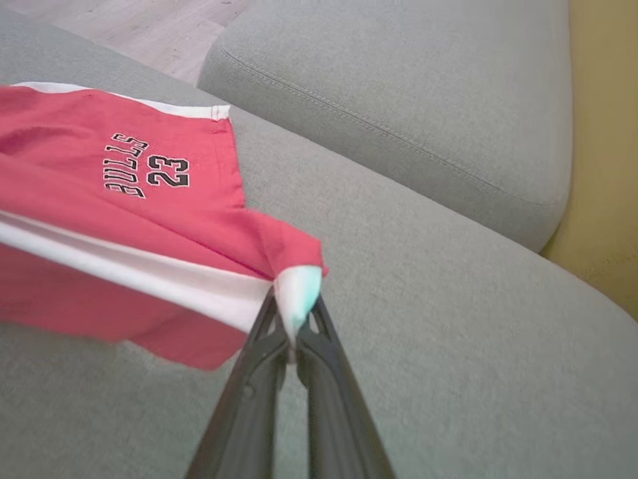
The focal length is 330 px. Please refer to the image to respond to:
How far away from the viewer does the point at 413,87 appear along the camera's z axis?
490 millimetres

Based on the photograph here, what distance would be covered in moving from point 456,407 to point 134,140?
328 mm

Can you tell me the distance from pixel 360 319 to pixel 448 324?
0.077 m

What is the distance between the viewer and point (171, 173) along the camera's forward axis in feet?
0.854

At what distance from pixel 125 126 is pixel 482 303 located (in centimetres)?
34.8

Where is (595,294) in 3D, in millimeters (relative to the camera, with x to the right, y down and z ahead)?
(295, 59, 365)

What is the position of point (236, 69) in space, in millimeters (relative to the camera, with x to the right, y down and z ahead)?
(-114, -234, 462)

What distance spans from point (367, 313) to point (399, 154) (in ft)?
0.906

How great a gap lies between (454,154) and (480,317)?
9.93 inches

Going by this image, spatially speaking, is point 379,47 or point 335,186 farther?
point 379,47

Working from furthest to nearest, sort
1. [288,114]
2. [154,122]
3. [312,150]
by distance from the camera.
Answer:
[288,114], [312,150], [154,122]

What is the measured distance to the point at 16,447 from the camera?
145 mm

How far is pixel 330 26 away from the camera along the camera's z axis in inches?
20.73

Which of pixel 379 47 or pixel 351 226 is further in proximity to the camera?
pixel 379 47

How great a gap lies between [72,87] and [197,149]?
0.434 ft

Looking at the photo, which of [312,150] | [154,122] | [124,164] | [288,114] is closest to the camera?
[124,164]

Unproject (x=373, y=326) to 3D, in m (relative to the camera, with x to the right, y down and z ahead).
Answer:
(0.041, 0.065, 0.244)

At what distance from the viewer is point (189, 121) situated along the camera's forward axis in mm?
311

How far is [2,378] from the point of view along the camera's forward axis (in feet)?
0.521

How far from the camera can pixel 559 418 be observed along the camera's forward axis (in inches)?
9.95

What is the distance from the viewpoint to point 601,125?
1.662 ft

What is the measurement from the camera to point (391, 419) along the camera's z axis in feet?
0.689

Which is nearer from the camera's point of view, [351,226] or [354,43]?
[351,226]
